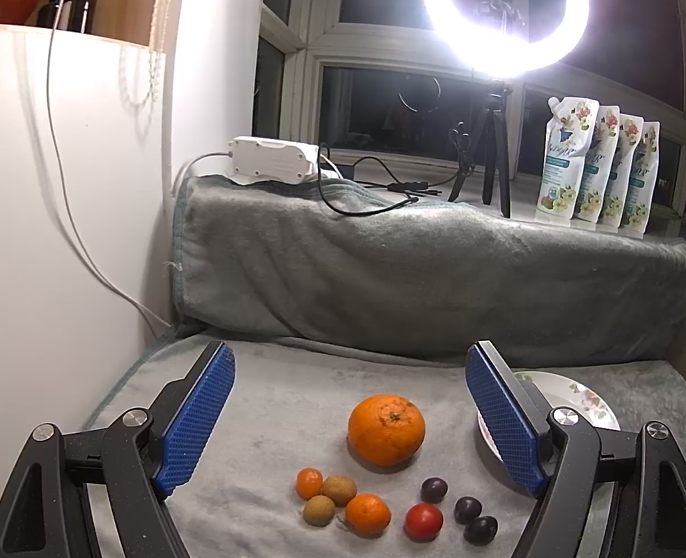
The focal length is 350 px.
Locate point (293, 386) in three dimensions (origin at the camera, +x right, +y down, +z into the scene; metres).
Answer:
(-0.058, 0.127, 0.403)

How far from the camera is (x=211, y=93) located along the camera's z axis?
47.9cm

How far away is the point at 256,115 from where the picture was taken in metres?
0.970

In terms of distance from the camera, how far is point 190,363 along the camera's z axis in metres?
0.412

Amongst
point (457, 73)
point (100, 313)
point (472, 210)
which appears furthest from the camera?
point (457, 73)

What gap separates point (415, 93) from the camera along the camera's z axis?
104.4 centimetres

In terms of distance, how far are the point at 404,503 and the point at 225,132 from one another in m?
0.601

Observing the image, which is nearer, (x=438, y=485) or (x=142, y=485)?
(x=142, y=485)

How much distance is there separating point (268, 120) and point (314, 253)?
2.536 ft

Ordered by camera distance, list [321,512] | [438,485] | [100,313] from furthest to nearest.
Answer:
[100,313]
[438,485]
[321,512]

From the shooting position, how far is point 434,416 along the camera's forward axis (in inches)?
14.47

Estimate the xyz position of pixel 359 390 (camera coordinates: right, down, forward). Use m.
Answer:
(0.019, 0.132, 0.403)

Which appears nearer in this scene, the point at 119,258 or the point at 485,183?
the point at 119,258

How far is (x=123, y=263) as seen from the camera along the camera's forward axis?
36.6cm

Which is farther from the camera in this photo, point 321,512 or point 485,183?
point 485,183

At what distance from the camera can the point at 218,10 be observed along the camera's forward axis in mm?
419

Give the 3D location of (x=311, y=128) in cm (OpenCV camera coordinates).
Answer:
(-10.6, -49.3, 108.6)

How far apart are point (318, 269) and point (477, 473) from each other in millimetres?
291

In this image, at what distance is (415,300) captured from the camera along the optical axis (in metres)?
0.422

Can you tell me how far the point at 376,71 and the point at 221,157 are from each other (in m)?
0.795

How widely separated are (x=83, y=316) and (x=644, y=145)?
0.939 metres

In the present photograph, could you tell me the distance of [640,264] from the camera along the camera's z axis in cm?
37.7

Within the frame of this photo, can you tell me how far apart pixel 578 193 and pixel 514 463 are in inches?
25.31
